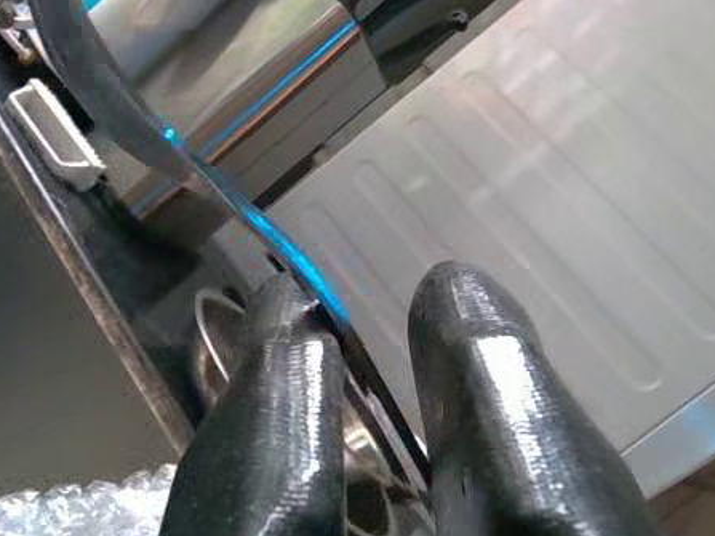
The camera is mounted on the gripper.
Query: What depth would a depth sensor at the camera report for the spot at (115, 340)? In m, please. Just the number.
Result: 0.337
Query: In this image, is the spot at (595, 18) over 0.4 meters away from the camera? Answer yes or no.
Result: yes
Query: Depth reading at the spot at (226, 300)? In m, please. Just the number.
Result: 0.432
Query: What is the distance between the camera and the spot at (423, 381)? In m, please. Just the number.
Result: 0.086
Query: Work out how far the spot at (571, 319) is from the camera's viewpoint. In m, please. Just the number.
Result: 0.676
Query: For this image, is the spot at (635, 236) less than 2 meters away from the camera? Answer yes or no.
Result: yes
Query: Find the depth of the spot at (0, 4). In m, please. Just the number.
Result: 0.328
